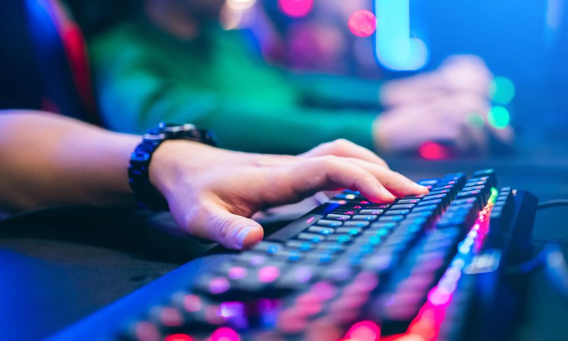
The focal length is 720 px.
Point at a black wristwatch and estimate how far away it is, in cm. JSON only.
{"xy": [146, 154], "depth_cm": 46.2}
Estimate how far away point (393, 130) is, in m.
0.68
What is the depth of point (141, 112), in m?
0.69
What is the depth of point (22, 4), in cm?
69.0
